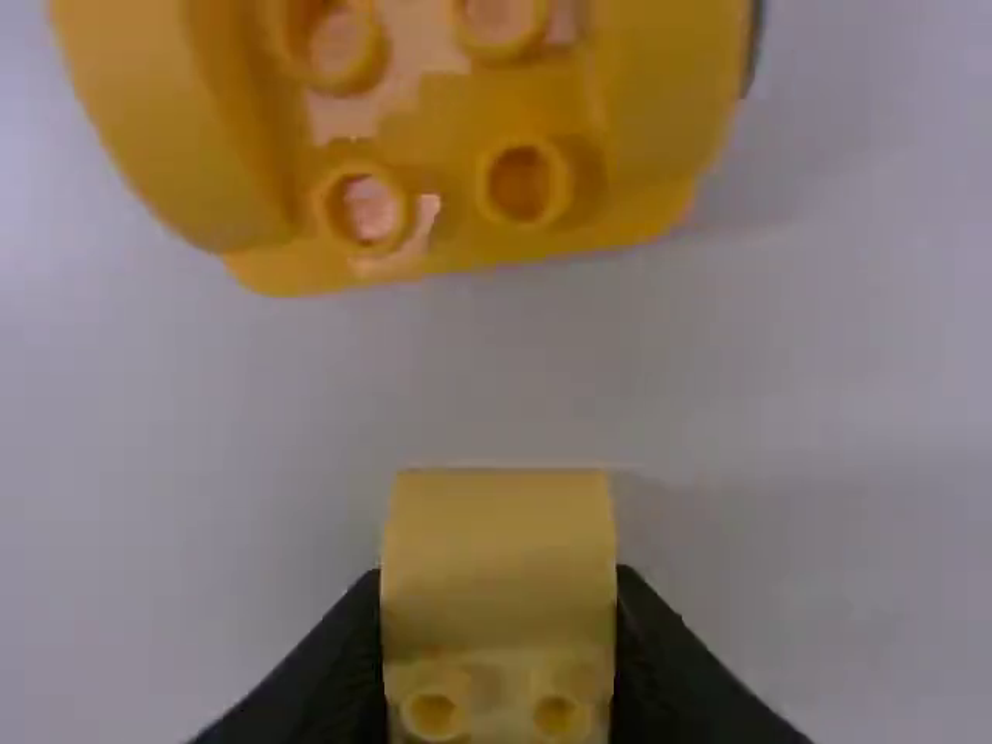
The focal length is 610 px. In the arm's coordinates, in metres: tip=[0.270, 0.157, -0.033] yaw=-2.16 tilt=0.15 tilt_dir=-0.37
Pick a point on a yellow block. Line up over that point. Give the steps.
Yellow block: pixel (499, 529)
Where the gripper would land: (502, 601)
Offset right in the picture: about 0.001 m
Offset up in the picture: about 0.017 m
Picture right, in the arm's axes = (cos(yaw), sin(yaw)) = (cos(-2.16), sin(-2.16)) = (-0.556, -0.831)
Picture up, in the arm's axes = (-sin(yaw), cos(yaw)) = (0.831, -0.556)
Move = offset right * picture right + offset up * picture up = 0.001 * (-0.556, -0.831) + 0.017 * (0.831, -0.556) = (0.014, -0.010) m
Target = tip + move = (0.270, 0.157) + (0.014, -0.010) = (0.284, 0.147) m
Distance to move = sqrt(0.014^2 + (-0.010)^2) = 0.017 m
Lined up before moving (within 0.02 m)? 0.017 < 0.02, so yes
